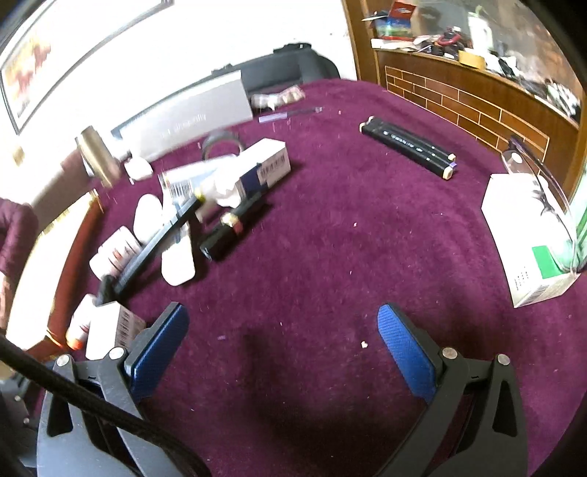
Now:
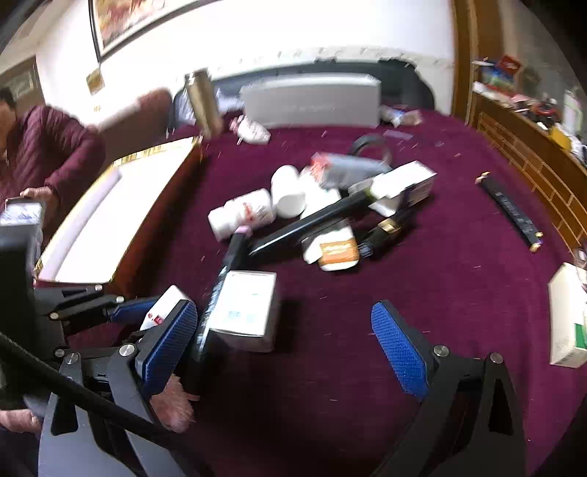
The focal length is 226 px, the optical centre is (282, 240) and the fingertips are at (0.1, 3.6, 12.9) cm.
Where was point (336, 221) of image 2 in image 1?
[175, 235]
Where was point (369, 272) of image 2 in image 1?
[216, 273]
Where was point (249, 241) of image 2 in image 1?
[117, 279]
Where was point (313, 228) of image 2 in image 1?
[157, 249]
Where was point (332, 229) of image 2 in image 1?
[176, 244]
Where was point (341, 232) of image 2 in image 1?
[181, 243]
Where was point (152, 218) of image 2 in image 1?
[66, 277]
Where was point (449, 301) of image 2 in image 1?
[311, 278]
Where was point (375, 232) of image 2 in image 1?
[218, 231]
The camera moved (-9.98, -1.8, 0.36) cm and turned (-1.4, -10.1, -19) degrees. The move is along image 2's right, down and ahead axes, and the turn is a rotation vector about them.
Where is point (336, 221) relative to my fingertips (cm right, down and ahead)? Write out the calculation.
Same point in image 1: (175, 235)
Lens distortion: too large to triangulate
Depth ≈ 19.0 cm
Right of the camera = (x - centre x) * depth / focal length = (336 - 282) * 19.0 / 226 = 4.5 cm
Down from the camera = (y - centre y) * depth / focal length = (221 - 240) * 19.0 / 226 = -1.6 cm
From the fingertips = (right, down, depth) - fingertips = (4.5, -1.6, 19.0) - (0.1, 3.6, 12.9) = (4.4, -5.2, 6.1) cm
If I closed now, would that point be between the fingertips? no
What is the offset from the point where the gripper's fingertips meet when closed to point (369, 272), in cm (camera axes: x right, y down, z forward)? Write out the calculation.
Same point in image 1: (216, 273)
Lens distortion: too large to triangulate
Depth ≈ 17.7 cm
Right of the camera ≈ 7.3 cm
Down from the camera ≈ 2.6 cm
From the fingertips = (right, down, depth) - fingertips = (7.3, 2.6, 17.7) - (0.1, 3.6, 12.9) = (7.2, -1.0, 4.8) cm
If I closed now, would that point be between the fingertips? no
